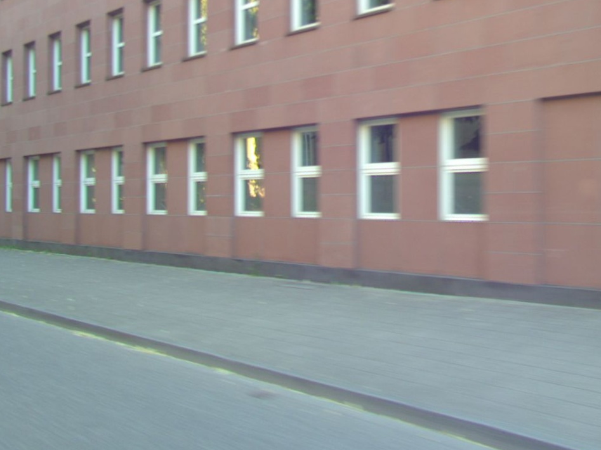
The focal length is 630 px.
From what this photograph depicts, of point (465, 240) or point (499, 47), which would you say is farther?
point (465, 240)

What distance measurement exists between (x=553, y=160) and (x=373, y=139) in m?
3.20

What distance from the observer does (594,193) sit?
711 centimetres

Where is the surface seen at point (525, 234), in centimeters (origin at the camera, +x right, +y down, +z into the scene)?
(279, 12, 762)

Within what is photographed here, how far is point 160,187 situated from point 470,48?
8141mm

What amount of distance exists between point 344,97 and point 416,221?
222cm

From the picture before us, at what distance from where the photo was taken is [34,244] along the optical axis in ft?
57.6

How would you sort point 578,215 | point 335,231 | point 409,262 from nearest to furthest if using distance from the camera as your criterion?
point 578,215, point 409,262, point 335,231

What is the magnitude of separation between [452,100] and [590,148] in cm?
196

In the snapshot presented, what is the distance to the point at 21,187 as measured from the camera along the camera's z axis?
715 inches

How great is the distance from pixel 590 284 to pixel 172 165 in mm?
8701

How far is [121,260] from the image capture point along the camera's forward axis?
47.3 ft

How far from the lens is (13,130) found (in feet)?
60.6

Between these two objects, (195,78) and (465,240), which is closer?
(465,240)

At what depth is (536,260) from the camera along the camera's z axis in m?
7.54

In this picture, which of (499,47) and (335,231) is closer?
(499,47)

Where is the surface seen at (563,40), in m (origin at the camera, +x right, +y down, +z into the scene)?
(3.13, -2.12, 7.16)

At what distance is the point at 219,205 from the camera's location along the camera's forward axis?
1196cm

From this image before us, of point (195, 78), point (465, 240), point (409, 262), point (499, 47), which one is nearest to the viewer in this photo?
point (499, 47)

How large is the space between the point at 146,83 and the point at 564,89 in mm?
9173

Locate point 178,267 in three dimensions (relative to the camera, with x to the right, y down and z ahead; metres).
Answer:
(-2.39, 0.80, 12.91)

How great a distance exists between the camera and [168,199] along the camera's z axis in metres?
13.3

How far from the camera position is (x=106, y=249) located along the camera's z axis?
594 inches
